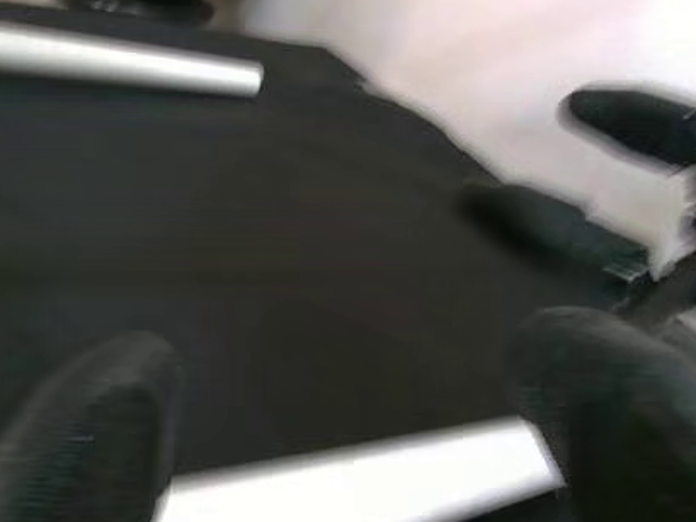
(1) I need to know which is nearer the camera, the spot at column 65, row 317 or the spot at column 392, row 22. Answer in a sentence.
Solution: The spot at column 65, row 317 is the nearer one.
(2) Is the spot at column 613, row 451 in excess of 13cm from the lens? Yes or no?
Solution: No.
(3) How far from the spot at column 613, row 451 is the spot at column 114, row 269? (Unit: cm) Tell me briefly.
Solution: 33.7cm or so.
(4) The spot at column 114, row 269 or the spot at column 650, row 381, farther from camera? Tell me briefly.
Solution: The spot at column 114, row 269, by depth.
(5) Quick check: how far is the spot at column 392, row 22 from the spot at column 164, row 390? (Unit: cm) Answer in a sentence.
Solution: I get 84.4cm.
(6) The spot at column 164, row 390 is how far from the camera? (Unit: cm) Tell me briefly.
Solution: Roughly 8.9cm from the viewpoint.
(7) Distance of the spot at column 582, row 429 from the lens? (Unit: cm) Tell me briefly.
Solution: 8.3cm from the camera.
